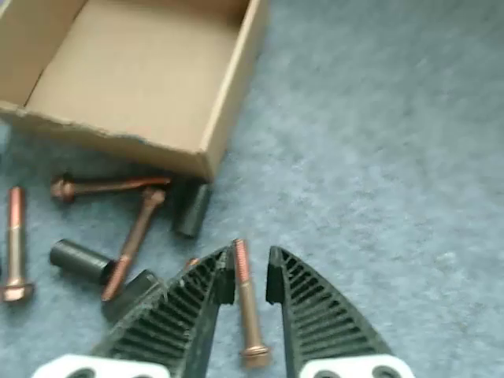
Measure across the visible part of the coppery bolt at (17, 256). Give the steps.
True span ~ 7.3 cm
Endpoints: (17, 187), (17, 300)
Apparent span = 300 - 187 = 113 px
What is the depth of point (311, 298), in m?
0.096
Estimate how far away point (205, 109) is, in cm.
26.0
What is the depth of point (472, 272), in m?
0.230
